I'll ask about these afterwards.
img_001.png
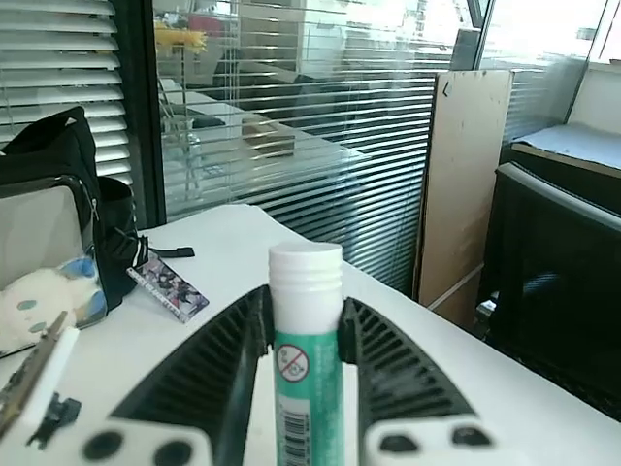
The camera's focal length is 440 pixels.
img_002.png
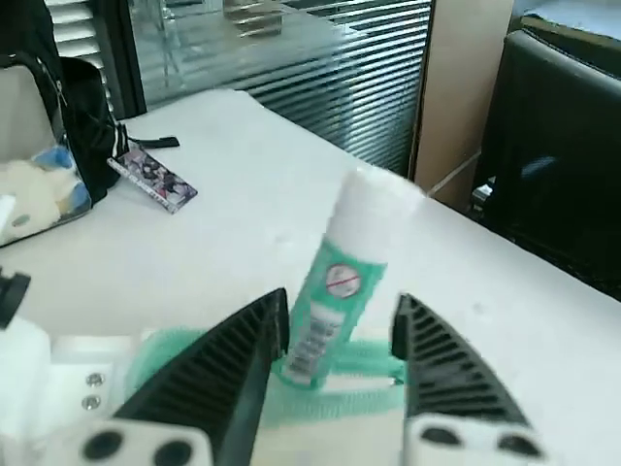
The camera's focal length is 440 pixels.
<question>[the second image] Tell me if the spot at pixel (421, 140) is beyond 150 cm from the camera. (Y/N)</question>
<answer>N</answer>
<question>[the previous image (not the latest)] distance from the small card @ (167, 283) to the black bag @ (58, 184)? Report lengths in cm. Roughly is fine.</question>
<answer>18</answer>
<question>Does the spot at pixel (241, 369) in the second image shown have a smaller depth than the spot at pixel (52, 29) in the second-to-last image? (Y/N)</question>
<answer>Y</answer>
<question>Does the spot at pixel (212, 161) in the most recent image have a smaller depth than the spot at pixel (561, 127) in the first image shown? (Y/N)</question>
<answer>Y</answer>
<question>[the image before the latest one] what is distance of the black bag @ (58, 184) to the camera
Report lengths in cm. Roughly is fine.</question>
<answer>44</answer>
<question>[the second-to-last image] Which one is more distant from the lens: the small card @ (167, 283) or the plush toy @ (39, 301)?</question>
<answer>small card</answer>
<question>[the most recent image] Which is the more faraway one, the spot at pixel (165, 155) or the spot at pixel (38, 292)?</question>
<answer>spot at pixel (165, 155)</answer>
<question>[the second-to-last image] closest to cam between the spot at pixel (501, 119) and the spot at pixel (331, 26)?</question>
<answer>spot at pixel (331, 26)</answer>
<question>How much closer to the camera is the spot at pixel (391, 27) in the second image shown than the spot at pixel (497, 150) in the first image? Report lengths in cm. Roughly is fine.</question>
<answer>32</answer>
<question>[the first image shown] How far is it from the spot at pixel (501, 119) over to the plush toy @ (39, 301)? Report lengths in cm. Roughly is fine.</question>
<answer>129</answer>
